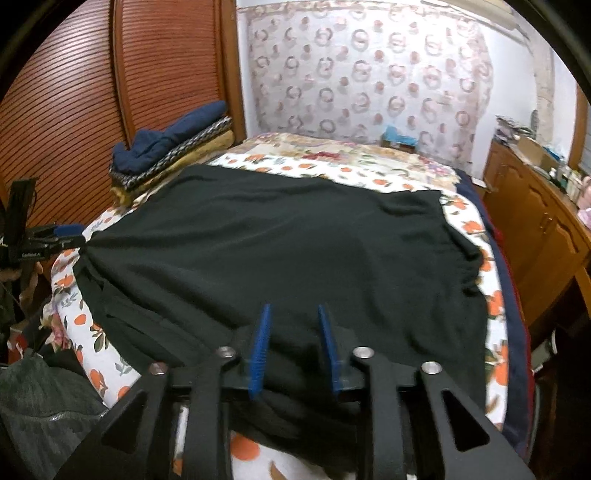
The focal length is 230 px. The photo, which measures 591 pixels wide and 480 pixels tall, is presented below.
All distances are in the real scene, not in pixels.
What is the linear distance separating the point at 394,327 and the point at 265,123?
2463 mm

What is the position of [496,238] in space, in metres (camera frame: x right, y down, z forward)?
(0.766, -0.051, 0.649)

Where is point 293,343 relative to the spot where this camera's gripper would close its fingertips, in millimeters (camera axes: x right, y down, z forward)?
(-4, 24, 16)

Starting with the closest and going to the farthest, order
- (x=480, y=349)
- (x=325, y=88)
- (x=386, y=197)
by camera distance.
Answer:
(x=480, y=349) → (x=386, y=197) → (x=325, y=88)

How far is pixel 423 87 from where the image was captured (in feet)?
4.369

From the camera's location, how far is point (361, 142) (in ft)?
6.274

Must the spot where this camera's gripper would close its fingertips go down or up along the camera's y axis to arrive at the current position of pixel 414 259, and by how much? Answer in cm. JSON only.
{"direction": "up", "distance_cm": 3.0}

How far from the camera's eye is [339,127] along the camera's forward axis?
1896mm

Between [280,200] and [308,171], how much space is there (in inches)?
5.88

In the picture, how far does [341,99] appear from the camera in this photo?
1.715m

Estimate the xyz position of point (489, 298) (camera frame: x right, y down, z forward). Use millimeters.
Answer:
(205, 50, 180)

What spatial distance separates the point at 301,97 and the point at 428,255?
2.177 meters

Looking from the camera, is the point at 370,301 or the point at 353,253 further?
the point at 353,253

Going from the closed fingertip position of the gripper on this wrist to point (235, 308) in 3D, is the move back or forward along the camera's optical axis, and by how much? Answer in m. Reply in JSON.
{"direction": "forward", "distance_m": 0.039}

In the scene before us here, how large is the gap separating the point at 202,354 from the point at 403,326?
0.488 ft

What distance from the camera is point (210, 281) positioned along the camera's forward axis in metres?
0.191

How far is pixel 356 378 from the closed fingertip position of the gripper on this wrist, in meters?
0.065

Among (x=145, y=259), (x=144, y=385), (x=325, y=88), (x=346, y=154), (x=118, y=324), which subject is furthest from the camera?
(x=325, y=88)

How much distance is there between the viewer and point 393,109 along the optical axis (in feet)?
5.216

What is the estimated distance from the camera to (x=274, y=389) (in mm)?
126

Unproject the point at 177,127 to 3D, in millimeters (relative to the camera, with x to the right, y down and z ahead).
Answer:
(-248, -254, 374)

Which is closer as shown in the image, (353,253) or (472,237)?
(353,253)

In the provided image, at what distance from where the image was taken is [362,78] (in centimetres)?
150.5

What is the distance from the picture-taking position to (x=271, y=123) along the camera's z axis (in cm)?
211.8

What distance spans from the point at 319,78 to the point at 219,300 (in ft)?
7.147

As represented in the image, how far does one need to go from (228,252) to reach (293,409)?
0.152m
